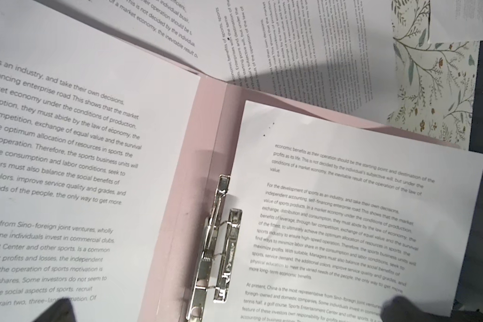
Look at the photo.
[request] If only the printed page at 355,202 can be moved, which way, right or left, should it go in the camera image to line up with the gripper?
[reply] left
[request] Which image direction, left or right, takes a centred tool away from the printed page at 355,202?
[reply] left
